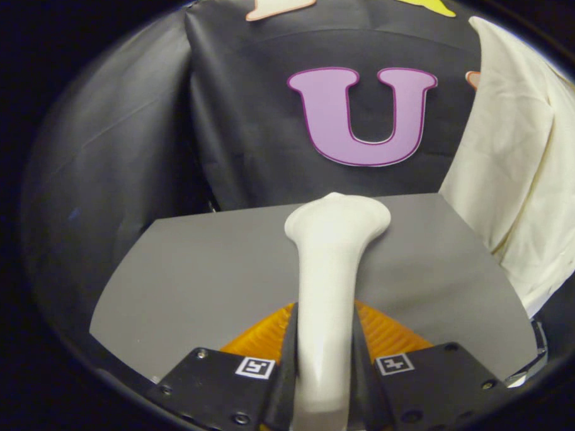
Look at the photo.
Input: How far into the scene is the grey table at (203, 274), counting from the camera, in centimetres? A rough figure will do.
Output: 21cm
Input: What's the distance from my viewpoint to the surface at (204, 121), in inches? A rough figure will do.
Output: 15in
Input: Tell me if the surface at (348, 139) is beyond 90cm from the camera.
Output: No
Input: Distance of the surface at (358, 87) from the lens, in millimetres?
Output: 344mm
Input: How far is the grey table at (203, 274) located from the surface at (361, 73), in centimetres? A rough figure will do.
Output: 50cm
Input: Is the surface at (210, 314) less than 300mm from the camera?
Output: Yes
